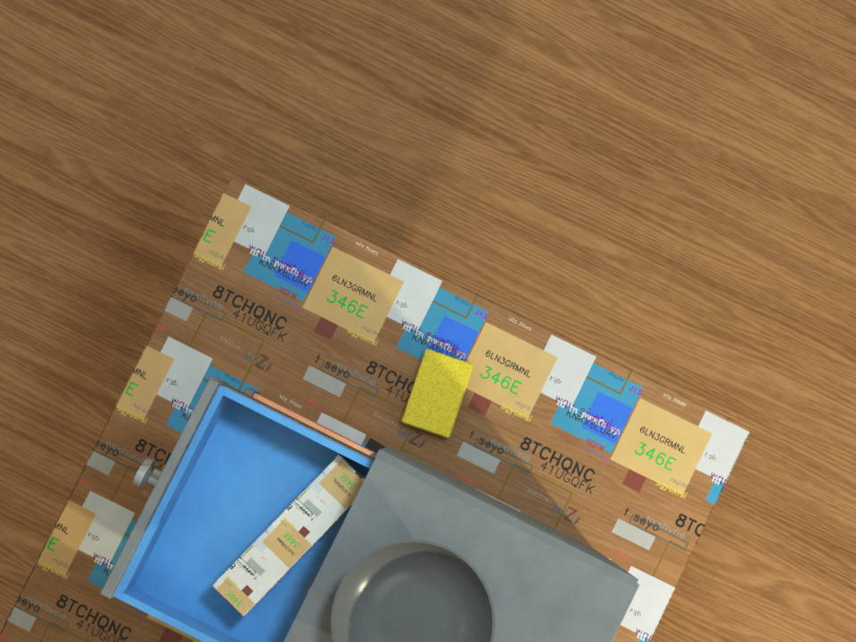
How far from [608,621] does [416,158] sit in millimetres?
1384

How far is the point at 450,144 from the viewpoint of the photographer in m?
2.95

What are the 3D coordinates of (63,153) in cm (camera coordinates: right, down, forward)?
(-66.5, -30.5, 294.9)

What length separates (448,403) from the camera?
2.20 metres

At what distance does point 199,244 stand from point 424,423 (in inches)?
15.75

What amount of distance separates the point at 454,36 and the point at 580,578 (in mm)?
1473

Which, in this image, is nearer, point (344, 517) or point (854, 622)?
point (344, 517)

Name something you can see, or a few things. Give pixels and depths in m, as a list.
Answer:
- box (291, 536): 1.788 m

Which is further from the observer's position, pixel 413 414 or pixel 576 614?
pixel 413 414

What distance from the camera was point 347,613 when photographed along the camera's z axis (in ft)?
5.60

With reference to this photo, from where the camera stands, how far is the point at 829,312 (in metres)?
2.93

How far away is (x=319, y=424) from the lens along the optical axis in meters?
2.18

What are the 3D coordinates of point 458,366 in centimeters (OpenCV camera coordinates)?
(4.2, 6.3, 220.2)

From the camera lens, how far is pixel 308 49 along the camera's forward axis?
9.720 ft

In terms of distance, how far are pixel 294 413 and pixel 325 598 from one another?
1.492 feet

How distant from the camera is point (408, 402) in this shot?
219.9 cm

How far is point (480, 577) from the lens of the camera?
66.51 inches
